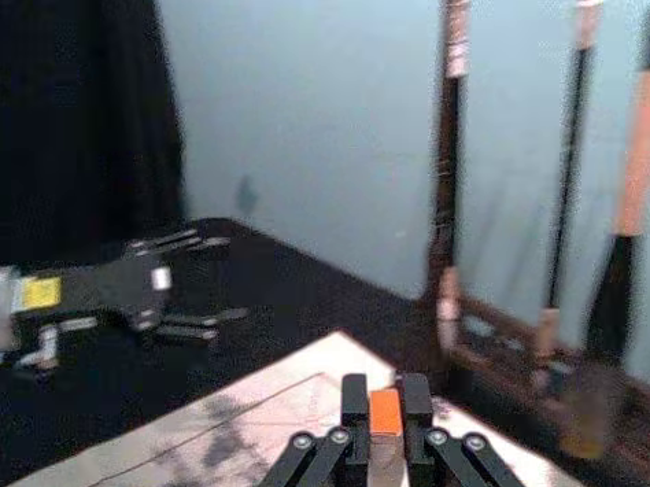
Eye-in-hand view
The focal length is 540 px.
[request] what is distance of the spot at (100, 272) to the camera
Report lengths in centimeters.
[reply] 39.3 cm.
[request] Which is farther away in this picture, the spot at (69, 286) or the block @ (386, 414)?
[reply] The spot at (69, 286).
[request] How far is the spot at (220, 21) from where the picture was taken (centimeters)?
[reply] 79.1 cm.
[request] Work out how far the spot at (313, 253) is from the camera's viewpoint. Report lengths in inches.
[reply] 29.5 in.
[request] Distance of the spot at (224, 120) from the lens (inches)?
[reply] 33.5 in.
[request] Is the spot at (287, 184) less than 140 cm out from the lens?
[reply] Yes.
